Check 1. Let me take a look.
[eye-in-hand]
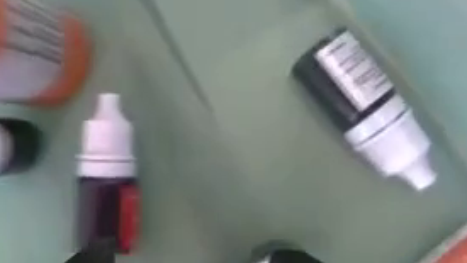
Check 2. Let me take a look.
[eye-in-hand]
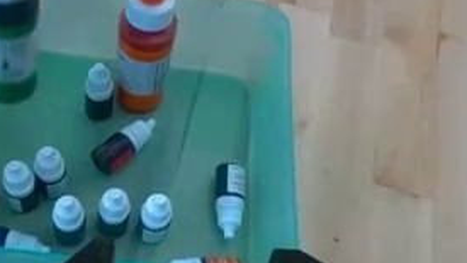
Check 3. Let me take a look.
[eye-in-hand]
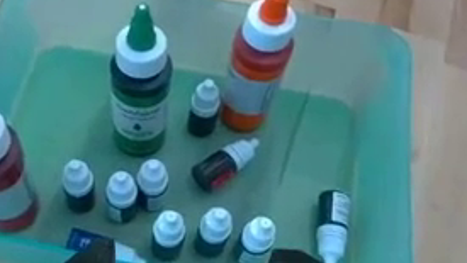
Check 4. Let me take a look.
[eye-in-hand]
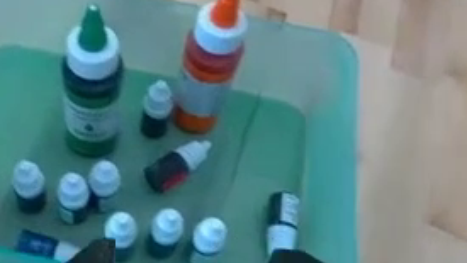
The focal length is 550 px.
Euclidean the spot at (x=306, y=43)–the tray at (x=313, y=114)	5.7 cm
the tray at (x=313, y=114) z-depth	40.4 cm
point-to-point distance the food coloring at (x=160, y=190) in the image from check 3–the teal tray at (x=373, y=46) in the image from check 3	16.4 cm
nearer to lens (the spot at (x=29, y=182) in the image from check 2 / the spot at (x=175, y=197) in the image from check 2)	The spot at (x=29, y=182) in the image from check 2
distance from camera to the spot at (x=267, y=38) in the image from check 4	36.8 cm
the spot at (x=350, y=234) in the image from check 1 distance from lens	16.9 cm
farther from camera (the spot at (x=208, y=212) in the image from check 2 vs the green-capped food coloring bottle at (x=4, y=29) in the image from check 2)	The spot at (x=208, y=212) in the image from check 2
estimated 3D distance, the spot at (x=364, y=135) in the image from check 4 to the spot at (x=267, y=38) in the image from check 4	10.6 cm
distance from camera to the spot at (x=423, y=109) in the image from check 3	42.1 cm
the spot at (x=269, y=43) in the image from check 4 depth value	37.2 cm
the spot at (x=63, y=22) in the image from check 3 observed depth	38.2 cm
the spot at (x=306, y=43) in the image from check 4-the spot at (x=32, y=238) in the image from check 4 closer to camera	The spot at (x=32, y=238) in the image from check 4
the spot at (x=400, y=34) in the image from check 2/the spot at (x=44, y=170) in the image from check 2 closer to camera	The spot at (x=44, y=170) in the image from check 2
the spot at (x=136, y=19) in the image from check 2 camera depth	31.0 cm
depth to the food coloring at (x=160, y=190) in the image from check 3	32.1 cm
